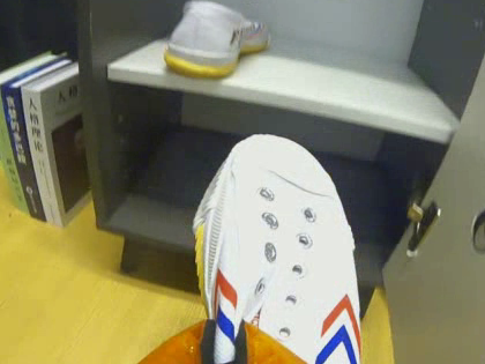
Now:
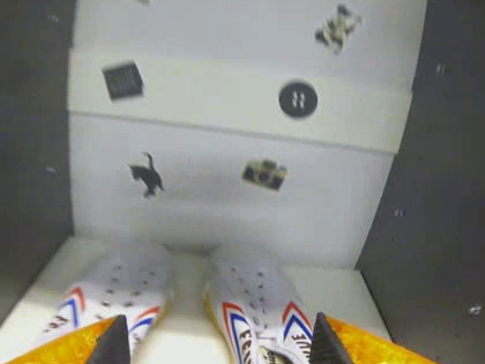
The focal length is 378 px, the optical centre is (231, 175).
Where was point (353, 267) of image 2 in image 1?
[402, 66]
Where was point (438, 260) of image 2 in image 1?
[451, 16]
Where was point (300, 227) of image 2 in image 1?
[361, 26]
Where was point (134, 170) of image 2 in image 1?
out of view
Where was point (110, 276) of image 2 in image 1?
hidden
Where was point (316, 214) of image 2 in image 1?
[372, 17]
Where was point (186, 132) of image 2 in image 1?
out of view
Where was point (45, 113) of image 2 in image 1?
out of view
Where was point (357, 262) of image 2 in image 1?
[405, 62]
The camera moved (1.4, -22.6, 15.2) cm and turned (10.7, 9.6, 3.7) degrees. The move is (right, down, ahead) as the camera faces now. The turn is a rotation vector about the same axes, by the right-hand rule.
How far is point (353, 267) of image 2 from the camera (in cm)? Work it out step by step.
Match in image 1: (402, 66)
Lens distortion: too large to triangulate
Depth by eye ≈ 42.2 cm
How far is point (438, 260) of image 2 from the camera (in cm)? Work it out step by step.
Match in image 1: (451, 16)
Lens distortion: too large to triangulate
Depth by eye ≈ 25.8 cm
